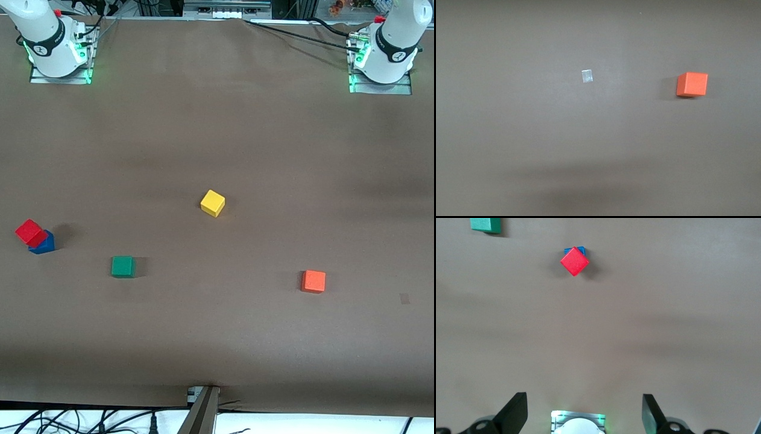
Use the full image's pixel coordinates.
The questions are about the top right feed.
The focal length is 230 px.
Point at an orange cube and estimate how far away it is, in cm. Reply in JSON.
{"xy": [691, 84], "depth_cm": 51.2}
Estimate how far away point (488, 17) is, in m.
0.55
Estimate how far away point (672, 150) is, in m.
0.58
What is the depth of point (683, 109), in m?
0.57
